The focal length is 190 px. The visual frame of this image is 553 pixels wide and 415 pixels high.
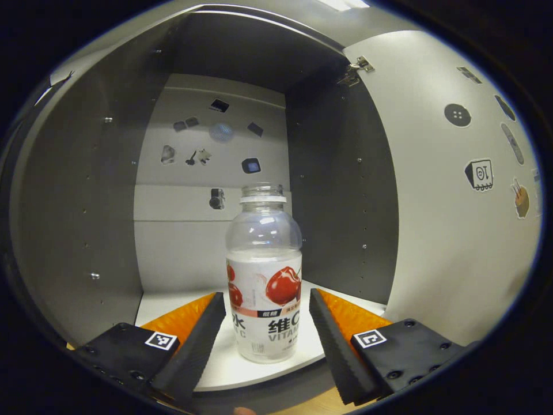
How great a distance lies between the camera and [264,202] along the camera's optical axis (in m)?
0.146

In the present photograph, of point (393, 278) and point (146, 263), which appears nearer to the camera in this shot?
point (393, 278)

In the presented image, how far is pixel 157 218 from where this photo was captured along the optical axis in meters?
0.288

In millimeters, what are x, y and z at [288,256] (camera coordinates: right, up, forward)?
(9, -41, 132)

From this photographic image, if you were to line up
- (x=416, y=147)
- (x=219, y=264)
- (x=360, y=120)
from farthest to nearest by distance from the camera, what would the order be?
(x=219, y=264) > (x=360, y=120) > (x=416, y=147)

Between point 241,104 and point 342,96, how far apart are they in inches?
10.35

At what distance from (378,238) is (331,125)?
0.856 feet

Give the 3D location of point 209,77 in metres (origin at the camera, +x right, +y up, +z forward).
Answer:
(-0.180, 0.421, 0.371)

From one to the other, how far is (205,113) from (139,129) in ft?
0.569

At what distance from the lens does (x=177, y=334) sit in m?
0.069

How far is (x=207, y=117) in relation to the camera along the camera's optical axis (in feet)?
1.196

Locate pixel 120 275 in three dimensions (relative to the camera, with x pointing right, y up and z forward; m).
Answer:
(-0.204, -0.103, 0.161)

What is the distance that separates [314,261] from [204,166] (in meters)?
0.320

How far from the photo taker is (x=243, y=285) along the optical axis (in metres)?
0.124

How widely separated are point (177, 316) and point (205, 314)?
0.020 metres

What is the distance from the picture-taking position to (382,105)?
0.710 feet

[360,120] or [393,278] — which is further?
[360,120]

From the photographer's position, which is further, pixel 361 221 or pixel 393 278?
pixel 361 221

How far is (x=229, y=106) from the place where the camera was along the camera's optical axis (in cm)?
39.7

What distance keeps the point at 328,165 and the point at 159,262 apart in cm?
38.9

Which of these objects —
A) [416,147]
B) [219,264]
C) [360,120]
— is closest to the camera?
[416,147]

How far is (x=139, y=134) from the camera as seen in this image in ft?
0.809

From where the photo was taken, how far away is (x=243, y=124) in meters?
0.411
